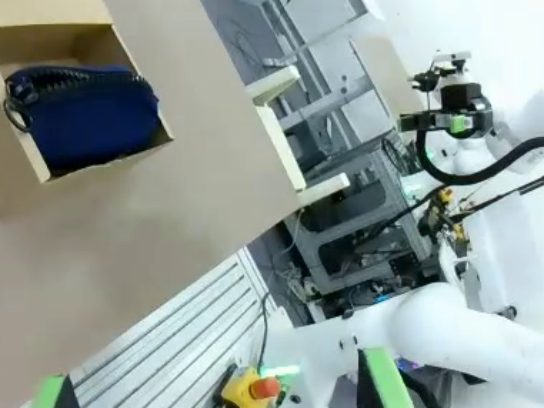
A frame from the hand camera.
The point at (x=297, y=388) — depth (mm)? Around 984 millimeters
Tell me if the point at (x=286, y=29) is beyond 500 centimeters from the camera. No
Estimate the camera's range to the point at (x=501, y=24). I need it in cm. Around 328.4 centimeters
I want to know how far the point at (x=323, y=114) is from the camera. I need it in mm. Around 2742 millimeters
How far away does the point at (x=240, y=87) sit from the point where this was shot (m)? Around 1.044 meters
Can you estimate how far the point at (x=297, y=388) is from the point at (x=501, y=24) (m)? Around 3.233 meters
